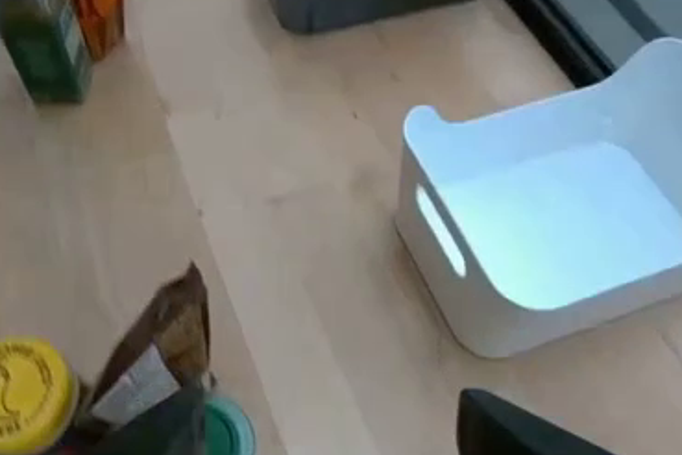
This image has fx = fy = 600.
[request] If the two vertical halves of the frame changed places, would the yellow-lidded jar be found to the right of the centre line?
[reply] yes
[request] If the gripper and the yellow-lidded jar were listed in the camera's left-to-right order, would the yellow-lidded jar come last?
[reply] no
